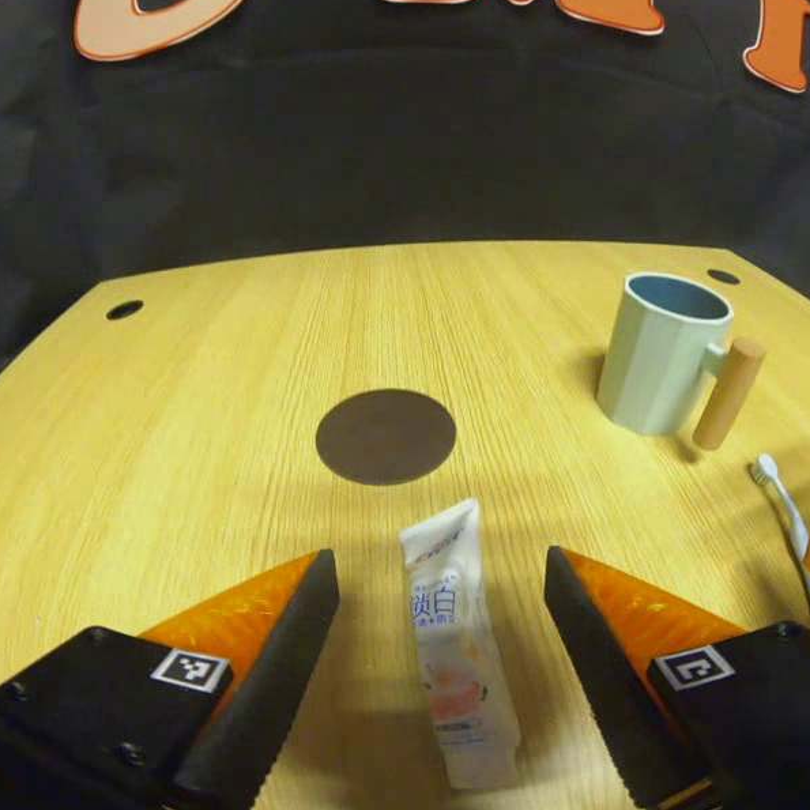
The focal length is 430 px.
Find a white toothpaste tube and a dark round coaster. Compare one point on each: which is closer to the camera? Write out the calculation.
White toothpaste tube: pixel (456, 644), depth ≈ 13.5 cm
Dark round coaster: pixel (385, 436), depth ≈ 24.7 cm
Compare the depths: 13.5 < 24.7
Closer: white toothpaste tube
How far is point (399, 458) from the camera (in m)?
0.23
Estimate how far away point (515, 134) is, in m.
0.47
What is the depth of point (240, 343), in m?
0.34
